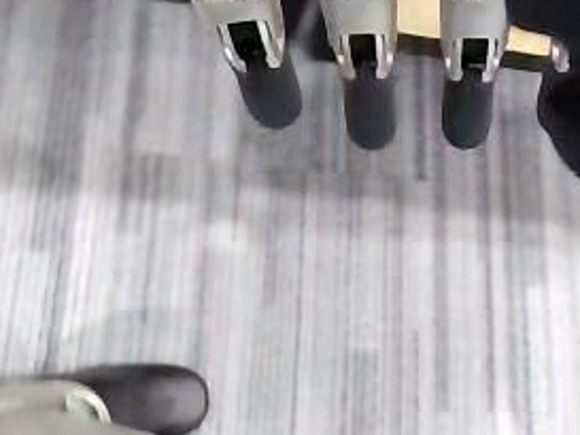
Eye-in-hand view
the depth at pixel (45, 215) (m)? Roughly is fine. Number only.
0.61

From where this photo was taken, how far away is pixel (343, 385) (m)? Roughly is fine. Number only.
0.57

Q: distance between pixel (343, 385) and pixel (103, 329) (m)? Roughly is fine. Number only.
0.21

Measure how far pixel (481, 342) and pixel (294, 349) are from each other. [m] Roughly is fine. Number only.
0.18

I'd like to know the distance between pixel (39, 81) and pixel (45, 215). [m] Roughly is fine. Number only.
0.12

Find the distance between pixel (294, 349) and the camera. [m] Roughly is fine. Number only.
0.58

How far into the scene is pixel (39, 81), counting from the camera (m)? Roughly is fine. Number only.
0.65

Please tell me the depth of pixel (481, 342) as seen from the camera. [m] Roughly is fine. Number only.
0.59

